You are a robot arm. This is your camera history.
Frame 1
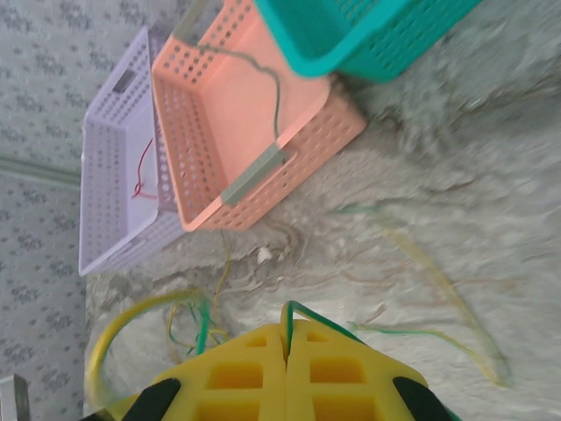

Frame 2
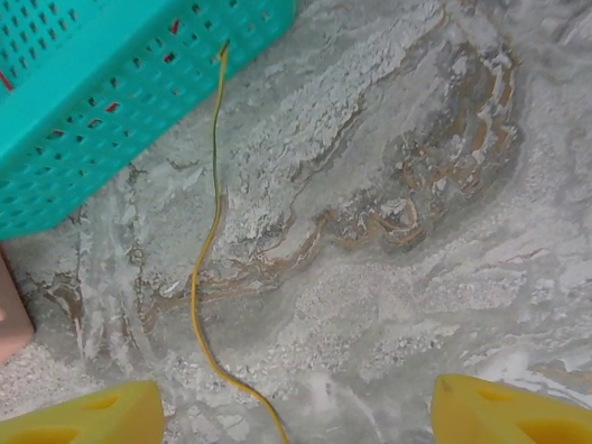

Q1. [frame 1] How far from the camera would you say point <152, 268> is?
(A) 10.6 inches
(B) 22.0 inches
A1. (B) 22.0 inches

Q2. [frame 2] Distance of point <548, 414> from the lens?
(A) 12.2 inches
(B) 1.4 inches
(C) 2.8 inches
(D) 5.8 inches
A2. (C) 2.8 inches

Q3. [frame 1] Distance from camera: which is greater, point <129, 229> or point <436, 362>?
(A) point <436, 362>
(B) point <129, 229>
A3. (B) point <129, 229>

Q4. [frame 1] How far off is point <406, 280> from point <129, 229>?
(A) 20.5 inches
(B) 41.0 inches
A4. (A) 20.5 inches

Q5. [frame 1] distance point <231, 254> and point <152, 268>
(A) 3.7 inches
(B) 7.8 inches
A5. (B) 7.8 inches

